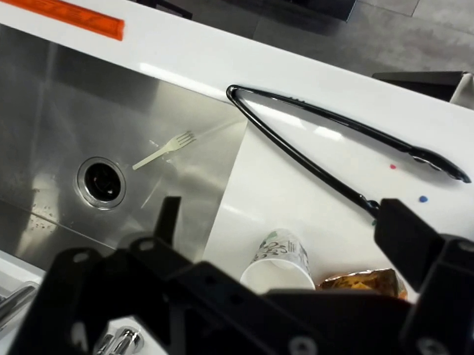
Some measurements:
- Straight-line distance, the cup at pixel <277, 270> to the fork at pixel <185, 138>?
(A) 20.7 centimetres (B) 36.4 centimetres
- B
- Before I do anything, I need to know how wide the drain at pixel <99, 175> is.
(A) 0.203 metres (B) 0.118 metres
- B
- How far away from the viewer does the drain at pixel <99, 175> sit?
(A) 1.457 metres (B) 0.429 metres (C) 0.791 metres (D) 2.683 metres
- C
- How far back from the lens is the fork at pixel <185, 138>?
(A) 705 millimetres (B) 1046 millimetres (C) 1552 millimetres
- A
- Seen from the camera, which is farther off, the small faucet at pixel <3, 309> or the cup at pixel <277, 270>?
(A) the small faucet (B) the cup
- A
